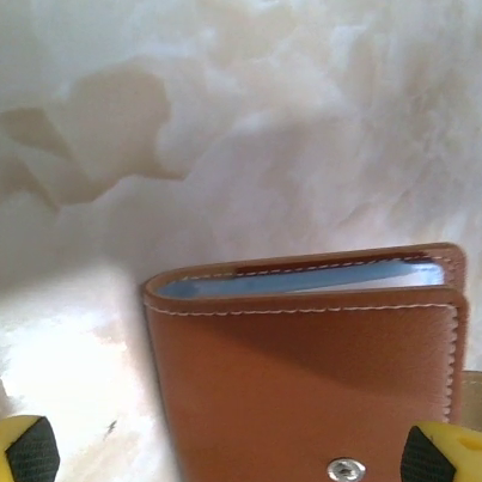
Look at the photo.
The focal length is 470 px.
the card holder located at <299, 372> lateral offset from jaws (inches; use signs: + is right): 0.7
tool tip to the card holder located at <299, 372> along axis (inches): 0.7
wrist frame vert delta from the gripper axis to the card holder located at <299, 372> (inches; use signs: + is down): -0.1
